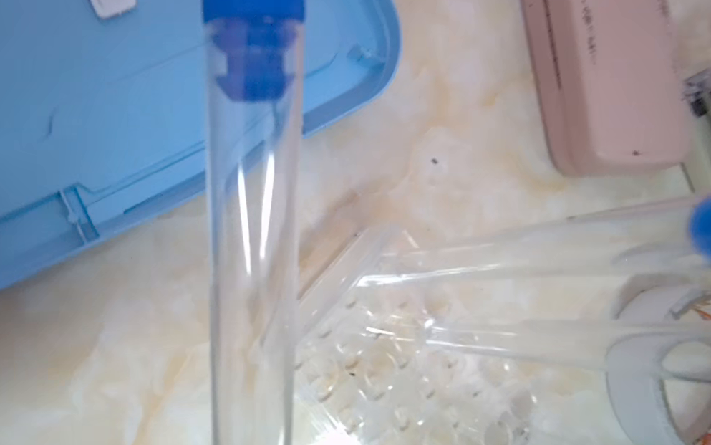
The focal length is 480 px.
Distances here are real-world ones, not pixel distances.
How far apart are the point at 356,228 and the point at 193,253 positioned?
0.265 ft

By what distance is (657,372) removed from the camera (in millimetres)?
275

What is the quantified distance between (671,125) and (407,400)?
193 millimetres

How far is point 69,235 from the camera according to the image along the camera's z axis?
0.592 feet

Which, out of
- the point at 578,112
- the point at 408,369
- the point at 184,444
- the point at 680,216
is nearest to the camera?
the point at 680,216

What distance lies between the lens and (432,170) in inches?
10.46

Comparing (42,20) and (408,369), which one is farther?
(408,369)

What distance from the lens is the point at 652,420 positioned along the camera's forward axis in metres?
0.28

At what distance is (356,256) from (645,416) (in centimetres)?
16.7

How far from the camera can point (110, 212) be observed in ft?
0.62

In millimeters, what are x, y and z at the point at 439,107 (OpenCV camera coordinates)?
(41, -57, 273)

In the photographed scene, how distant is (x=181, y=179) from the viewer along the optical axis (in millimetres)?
202

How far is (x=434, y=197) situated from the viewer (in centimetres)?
26.4

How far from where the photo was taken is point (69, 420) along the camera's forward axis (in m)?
0.17

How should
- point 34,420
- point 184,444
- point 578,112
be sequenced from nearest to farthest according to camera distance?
point 34,420
point 184,444
point 578,112

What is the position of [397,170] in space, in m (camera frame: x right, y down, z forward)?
(0.019, -0.024, 0.257)

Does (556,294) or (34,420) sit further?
(556,294)

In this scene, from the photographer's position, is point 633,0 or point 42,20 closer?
point 42,20

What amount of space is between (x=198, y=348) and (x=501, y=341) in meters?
0.16

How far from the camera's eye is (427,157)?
0.27 meters

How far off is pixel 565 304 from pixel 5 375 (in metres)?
0.28

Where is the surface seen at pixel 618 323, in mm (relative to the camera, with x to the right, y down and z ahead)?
(137, 52, 298)

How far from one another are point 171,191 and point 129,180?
1.9 cm
